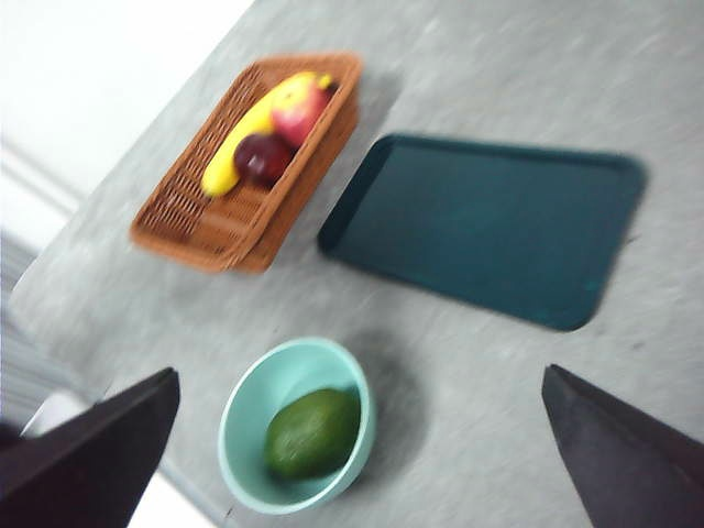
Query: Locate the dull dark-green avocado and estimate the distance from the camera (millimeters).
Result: (314, 432), 347 millimeters
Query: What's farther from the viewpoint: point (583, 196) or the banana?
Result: The banana
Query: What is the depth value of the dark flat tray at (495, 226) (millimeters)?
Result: About 423 millimeters
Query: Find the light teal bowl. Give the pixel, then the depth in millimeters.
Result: (244, 422), 385 millimeters
